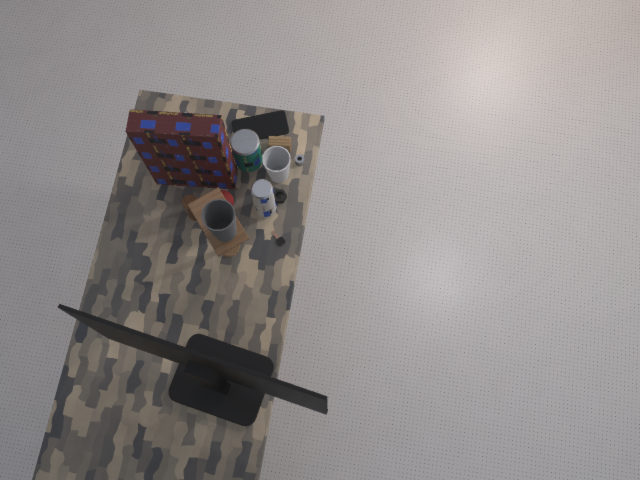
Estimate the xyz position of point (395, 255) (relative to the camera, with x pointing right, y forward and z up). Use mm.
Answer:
(259, 2428, -53)

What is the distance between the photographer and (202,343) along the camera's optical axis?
5.611 ft

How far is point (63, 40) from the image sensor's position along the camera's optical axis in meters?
2.714

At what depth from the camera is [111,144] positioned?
2573mm

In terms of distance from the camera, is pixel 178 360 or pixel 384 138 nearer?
pixel 178 360

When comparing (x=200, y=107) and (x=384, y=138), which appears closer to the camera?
(x=200, y=107)

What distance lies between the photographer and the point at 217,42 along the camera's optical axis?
270.3cm

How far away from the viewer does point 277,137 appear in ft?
6.060

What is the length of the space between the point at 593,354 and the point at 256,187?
1.312m

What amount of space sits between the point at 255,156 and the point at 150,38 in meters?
1.186

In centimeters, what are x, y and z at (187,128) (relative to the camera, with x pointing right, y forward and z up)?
(-29.4, 156.8, 24.7)

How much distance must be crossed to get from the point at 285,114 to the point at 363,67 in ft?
2.812

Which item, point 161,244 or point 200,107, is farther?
point 200,107

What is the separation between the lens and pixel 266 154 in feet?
5.852

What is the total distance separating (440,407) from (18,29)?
6.912 feet

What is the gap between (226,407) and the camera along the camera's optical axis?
166.2 cm

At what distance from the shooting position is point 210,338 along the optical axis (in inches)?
67.48
